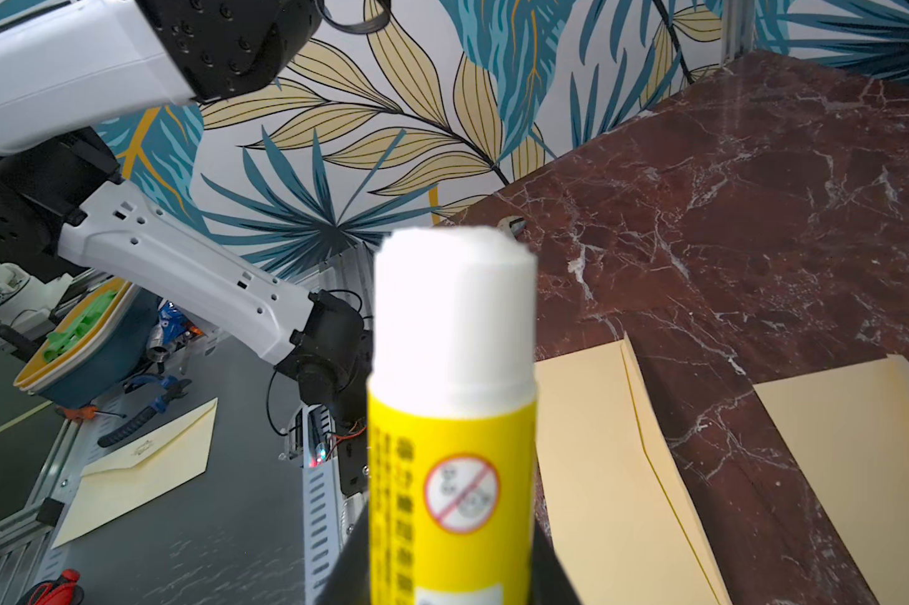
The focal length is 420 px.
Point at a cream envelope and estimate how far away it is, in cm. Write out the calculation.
Position in the image: (630, 540)
Endpoints: (550, 523), (678, 473)
Size in pixels = √((678 - 550)² + (523 - 473)²) = 137 px
True size ≈ 11.3 cm
Depth = focal length × true size / size in pixels = 420 × 11.3 / 137 = 34.6 cm
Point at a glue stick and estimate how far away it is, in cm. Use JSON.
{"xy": [451, 410], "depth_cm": 4.8}
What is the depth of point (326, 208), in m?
0.71
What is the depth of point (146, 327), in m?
0.74
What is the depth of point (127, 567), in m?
0.48
